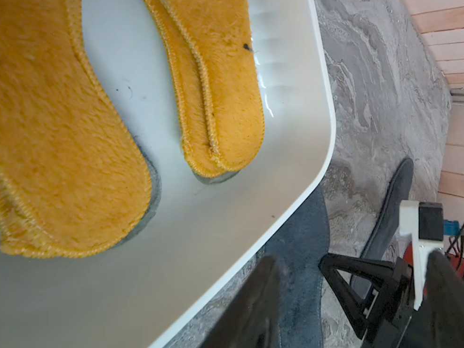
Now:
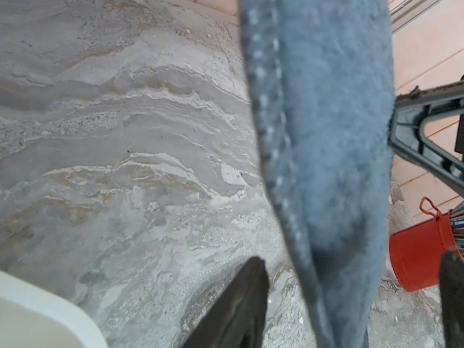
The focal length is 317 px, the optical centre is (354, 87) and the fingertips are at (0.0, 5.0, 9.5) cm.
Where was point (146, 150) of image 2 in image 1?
[347, 65]
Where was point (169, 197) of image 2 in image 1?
[342, 99]
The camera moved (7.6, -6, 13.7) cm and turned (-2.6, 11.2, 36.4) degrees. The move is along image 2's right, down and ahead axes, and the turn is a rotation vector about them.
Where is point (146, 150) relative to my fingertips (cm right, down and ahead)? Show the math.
In image 1: (347, 65)
Lens distortion: small
Corrected for the turn = (347, 65) rotated by (2.6, -11.2, -36.4) degrees = (271, 79)
Parallax in x = 271 - 146 = 125 px
Pixels from centre = 271 - 354 = -83 px
Depth = (focal length × move right - pixels from centre × move ahead) / parallax = (317 × 7.6 - (-83) × 13.7) / 125 = (2409.2 - (-1137.1)) / 125 = 3546.3 / 125 = 28.4 cm
Right of the camera ≈ -18.7 cm
Down from the camera ≈ 5.2 cm
From the fingertips = (right, down, depth) - fingertips = (-18.7, 5.2, 28.4) - (0.0, 5.0, 9.5) = (-18.7, 0.2, 18.9) cm
Between the fingers? no
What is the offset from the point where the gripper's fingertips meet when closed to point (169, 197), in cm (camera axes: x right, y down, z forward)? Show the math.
In image 1: (342, 99)
Lens distortion: small
Corrected for the turn = (342, 99) rotated by (2.6, -11.2, -36.4) degrees = (288, 110)
Parallax in x = 288 - 169 = 119 px
Pixels from centre = 288 - 354 = -66 px
Depth = (focal length × move right - pixels from centre × move ahead) / parallax = (317 × 7.6 - (-66) × 13.7) / 119 = (2409.2 - (-904.2)) / 119 = 3313.4 / 119 = 27.8 cm
Right of the camera ≈ -16.3 cm
Down from the camera ≈ 9.0 cm
From the fingertips = (right, down, depth) - fingertips = (-16.3, 9.0, 27.8) - (0.0, 5.0, 9.5) = (-16.3, 4.0, 18.3) cm
Between the fingers? no
